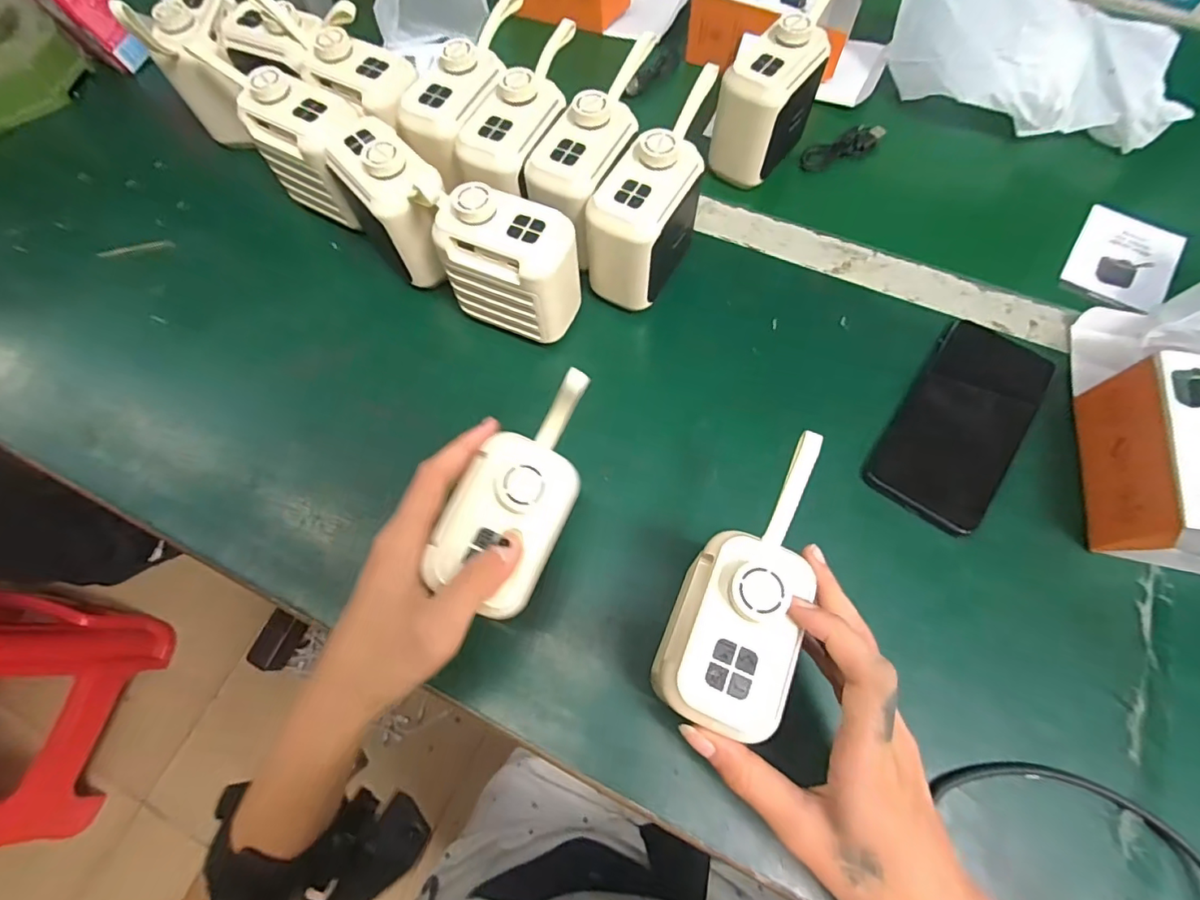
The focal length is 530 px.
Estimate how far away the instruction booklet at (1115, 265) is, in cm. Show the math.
Edges: (1075, 241), (1172, 279)
Physical size across the view ~ 8.3 cm
Apparent size = sqrt((1172 - 1075)**2 + (279 - 241)**2) = 104 px
Distance from the camera = focal length * physical size / apparent size = 530 * 8.3 / 104 = 42.3 cm
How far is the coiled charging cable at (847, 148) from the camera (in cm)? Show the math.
Edges: (798, 163), (886, 133)
Physical size across the view ~ 8.3 cm
Apparent size = sqrt((886 - 798)**2 + (163 - 133)**2) = 93 px
Distance from the camera = focal length * physical size / apparent size = 530 * 8.3 / 93 = 47.3 cm
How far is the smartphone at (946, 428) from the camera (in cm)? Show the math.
Edges: (1007, 337), (913, 511)
Physical size across the view ~ 13.3 cm
Apparent size = sqrt((1007 - 913)**2 + (511 - 337)**2) = 198 px
Distance from the camera = focal length * physical size / apparent size = 530 * 13.3 / 198 = 35.6 cm
